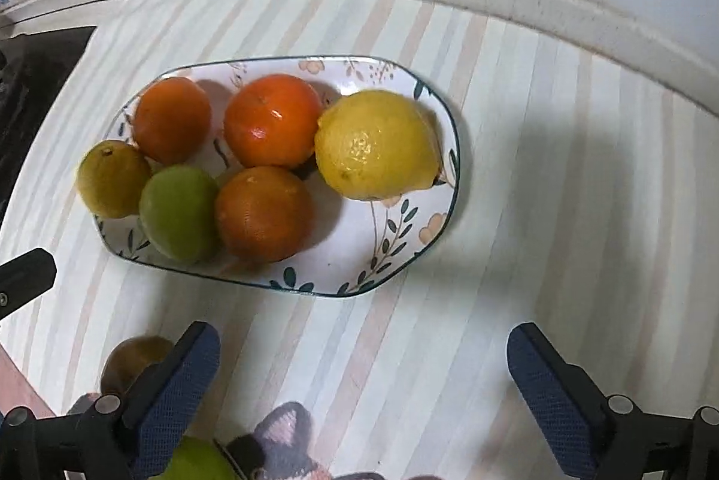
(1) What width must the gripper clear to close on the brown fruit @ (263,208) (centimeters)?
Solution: 5.3cm
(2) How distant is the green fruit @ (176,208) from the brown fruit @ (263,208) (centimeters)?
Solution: 5.6cm
